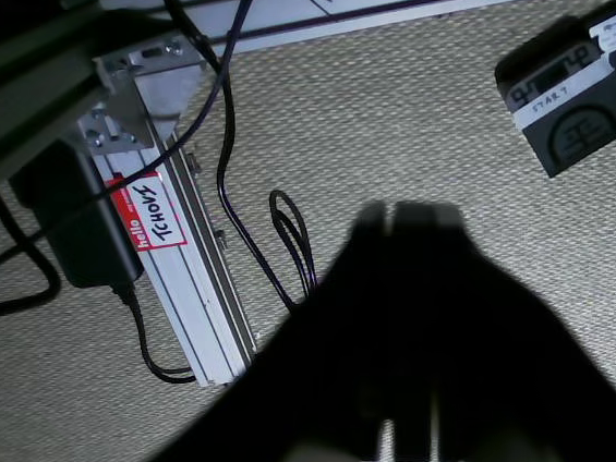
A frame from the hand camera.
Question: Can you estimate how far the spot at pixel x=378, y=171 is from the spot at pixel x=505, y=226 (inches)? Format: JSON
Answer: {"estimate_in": 7.2}

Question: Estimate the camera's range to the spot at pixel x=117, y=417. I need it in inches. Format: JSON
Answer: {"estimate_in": 39.4}

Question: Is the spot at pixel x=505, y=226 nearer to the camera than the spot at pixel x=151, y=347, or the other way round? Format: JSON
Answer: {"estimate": "spot at pixel x=505, y=226"}

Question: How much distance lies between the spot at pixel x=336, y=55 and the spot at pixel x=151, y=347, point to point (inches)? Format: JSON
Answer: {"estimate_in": 19.9}

